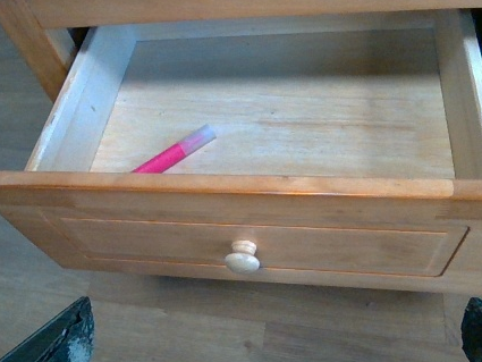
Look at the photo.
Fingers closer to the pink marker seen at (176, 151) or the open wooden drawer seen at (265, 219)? open wooden drawer
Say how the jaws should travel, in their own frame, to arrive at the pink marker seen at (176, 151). left 6.1 cm, down 9.5 cm, forward 31.2 cm
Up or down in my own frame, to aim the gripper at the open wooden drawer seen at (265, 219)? down
